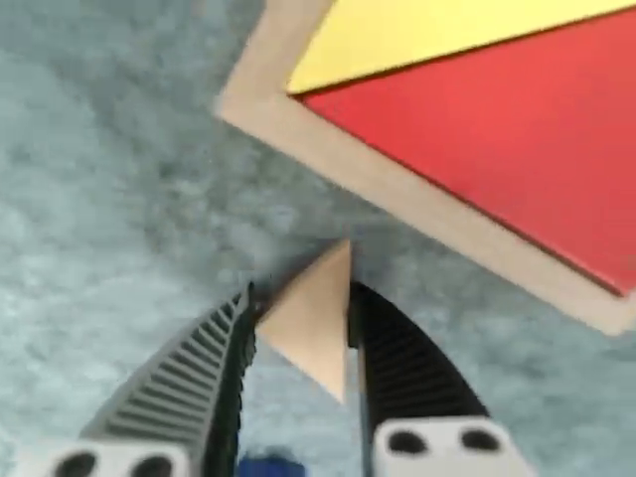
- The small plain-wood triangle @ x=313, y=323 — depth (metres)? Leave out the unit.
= 0.110
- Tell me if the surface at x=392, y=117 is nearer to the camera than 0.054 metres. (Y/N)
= N
